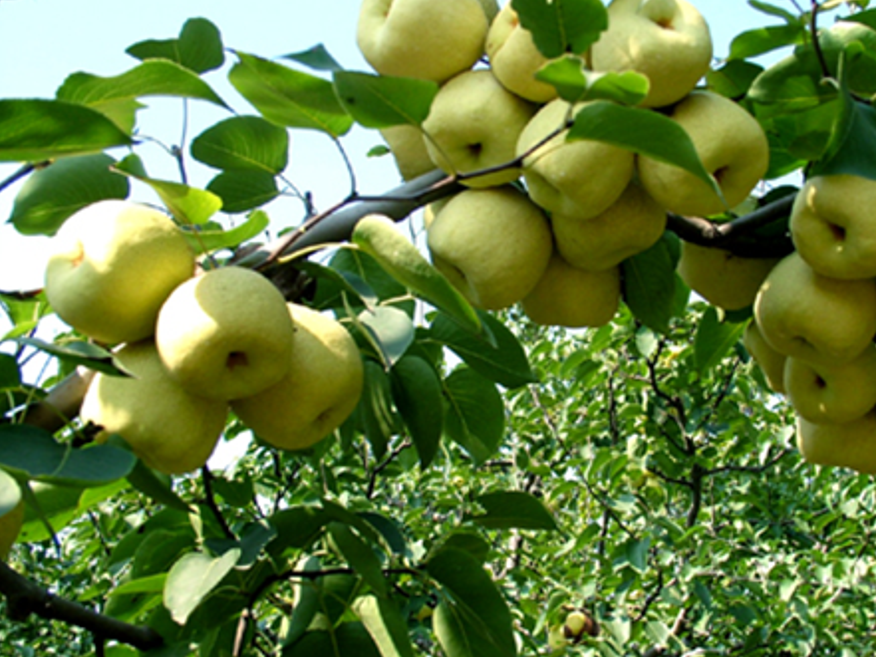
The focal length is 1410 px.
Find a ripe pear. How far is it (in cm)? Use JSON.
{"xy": [116, 270], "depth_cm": 68.2}
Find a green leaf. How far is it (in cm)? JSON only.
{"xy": [473, 630], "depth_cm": 88.4}
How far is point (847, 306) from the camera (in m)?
0.799
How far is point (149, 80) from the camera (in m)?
0.734
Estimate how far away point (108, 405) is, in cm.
68.6
